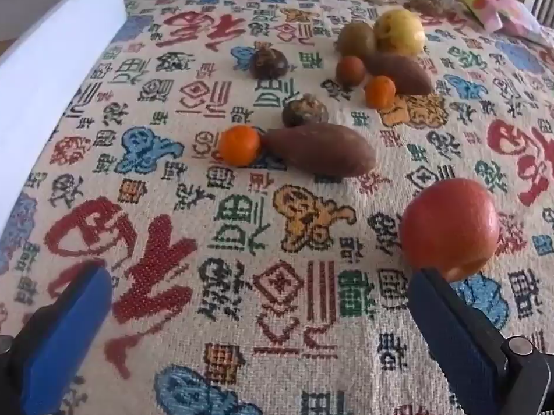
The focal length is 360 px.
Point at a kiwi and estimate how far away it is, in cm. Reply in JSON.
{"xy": [356, 40], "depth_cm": 37.8}
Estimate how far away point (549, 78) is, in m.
0.405
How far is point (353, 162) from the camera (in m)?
0.253
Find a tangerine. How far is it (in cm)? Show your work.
Position in the image: (239, 145)
Edge pixels: (216, 146), (261, 146)
Size in pixels = 261 − 216 = 45 px
Real size ≈ 3.5 cm
Depth = focal length × real size ÷ size in pixels = 360 × 3.5 ÷ 45 = 28.0 cm
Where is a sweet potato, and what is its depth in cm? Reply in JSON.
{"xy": [318, 149], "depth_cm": 26.0}
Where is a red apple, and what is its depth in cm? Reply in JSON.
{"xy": [450, 229], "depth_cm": 17.9}
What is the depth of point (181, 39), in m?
0.440
